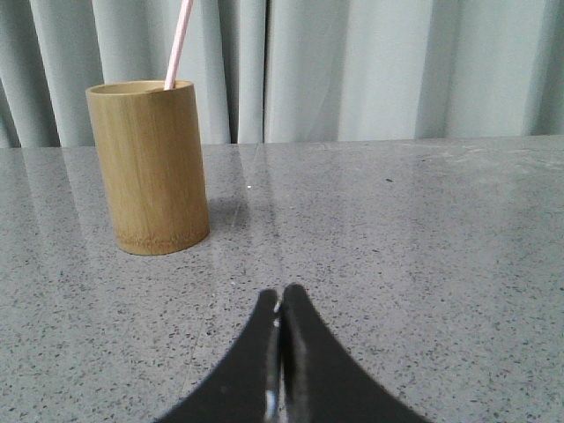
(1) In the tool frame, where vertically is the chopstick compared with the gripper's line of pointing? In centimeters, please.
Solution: Up: 6.5 centimeters
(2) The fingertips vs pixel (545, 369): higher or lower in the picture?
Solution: Higher
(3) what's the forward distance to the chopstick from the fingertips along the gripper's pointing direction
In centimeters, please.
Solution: Approx. 29.2 centimeters
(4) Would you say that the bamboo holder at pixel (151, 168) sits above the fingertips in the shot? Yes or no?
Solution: Yes
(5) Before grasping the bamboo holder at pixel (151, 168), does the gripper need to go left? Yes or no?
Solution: Yes
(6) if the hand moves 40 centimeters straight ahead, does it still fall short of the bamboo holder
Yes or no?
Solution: No
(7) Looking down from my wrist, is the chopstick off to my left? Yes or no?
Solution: Yes
